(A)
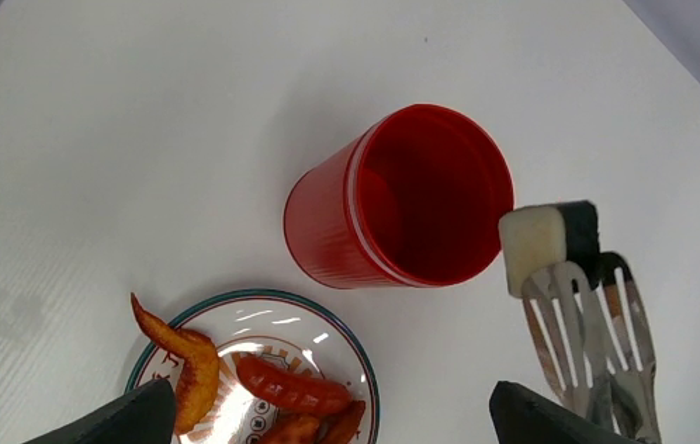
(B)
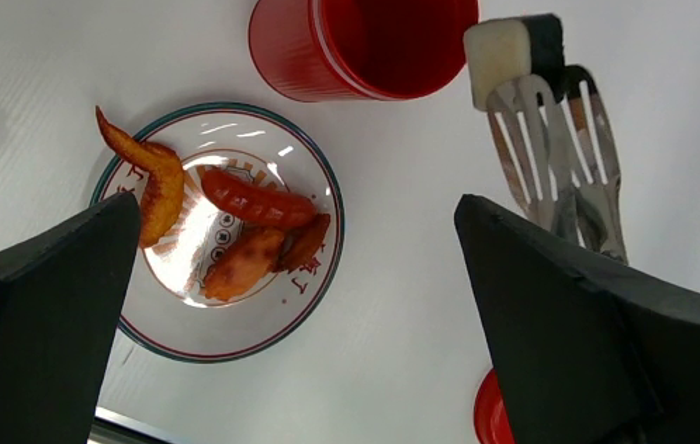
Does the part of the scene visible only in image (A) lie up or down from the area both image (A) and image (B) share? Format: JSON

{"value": "up"}

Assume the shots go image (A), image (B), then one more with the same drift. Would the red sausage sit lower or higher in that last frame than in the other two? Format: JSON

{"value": "higher"}

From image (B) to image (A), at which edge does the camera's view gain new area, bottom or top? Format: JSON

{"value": "top"}

